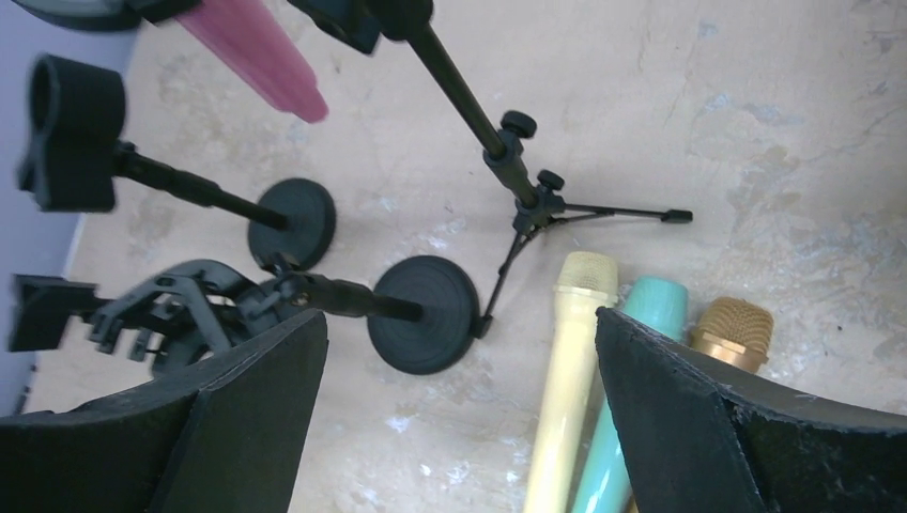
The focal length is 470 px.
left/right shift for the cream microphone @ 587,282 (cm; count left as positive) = -9
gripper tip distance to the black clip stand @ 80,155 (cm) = 31
